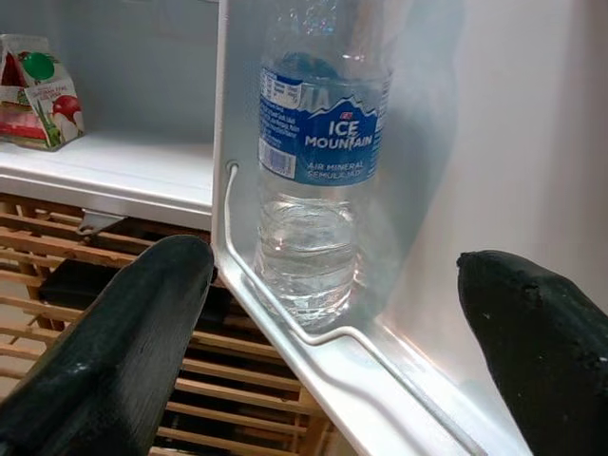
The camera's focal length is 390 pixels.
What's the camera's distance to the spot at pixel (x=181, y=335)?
The camera is 8.3 cm from the spot at pixel (x=181, y=335).
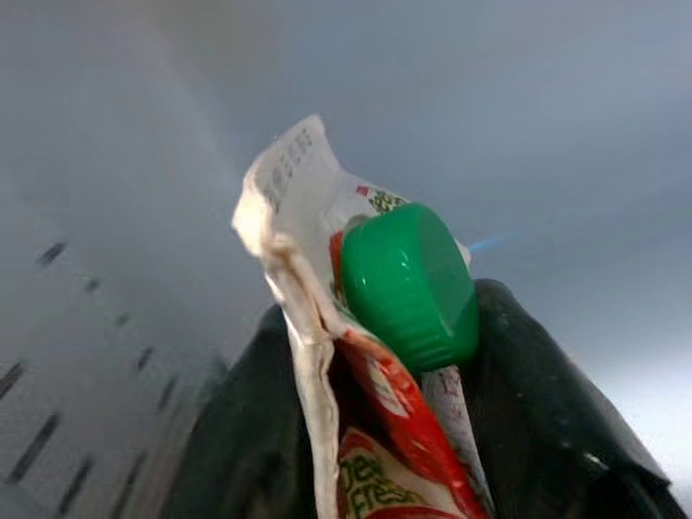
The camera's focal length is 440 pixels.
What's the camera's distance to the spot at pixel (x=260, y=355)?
The camera is 6.4 cm from the spot at pixel (x=260, y=355).
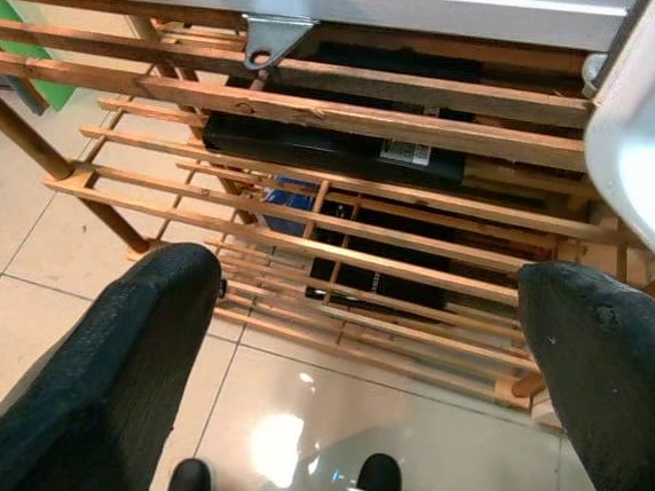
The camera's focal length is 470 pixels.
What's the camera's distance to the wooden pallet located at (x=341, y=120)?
The camera is 23.3 cm from the wooden pallet located at (x=341, y=120).
